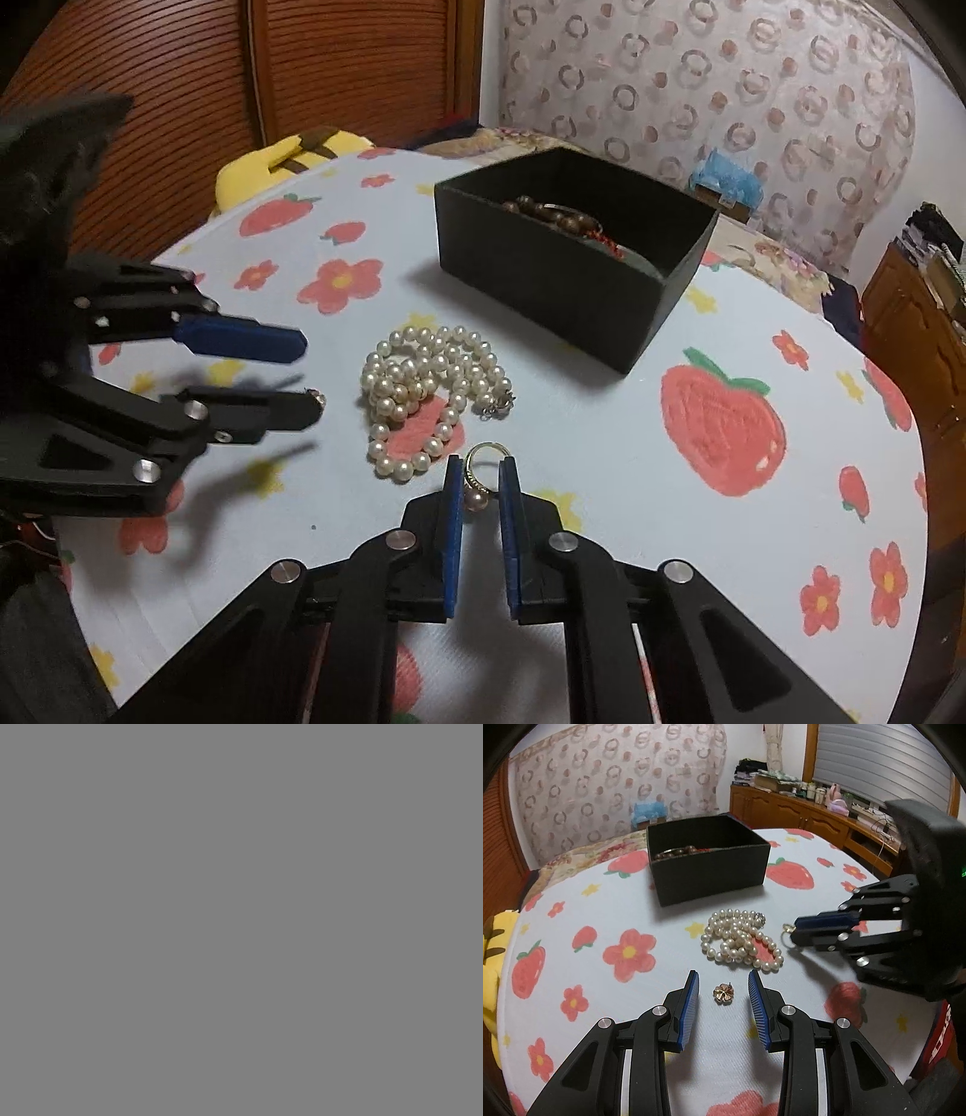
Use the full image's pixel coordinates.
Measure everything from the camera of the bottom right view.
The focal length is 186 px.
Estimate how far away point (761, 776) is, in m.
1.302
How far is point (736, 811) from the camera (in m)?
1.901
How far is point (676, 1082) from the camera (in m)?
0.090
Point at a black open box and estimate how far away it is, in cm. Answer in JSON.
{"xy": [706, 860], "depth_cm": 17.0}
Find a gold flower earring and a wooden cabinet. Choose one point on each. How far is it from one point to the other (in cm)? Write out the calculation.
Gold flower earring: at (724, 993), depth: about 13.3 cm
Wooden cabinet: at (815, 814), depth: about 107.9 cm
Difference across the image: about 114.0 cm
Depth difference = 107.9 - 13.3 = 94.6 cm
Total distance = sqrt(difference across the image^2 + depth difference^2) = sqrt(114.0^2 + 94.6^2) = 148.1 cm
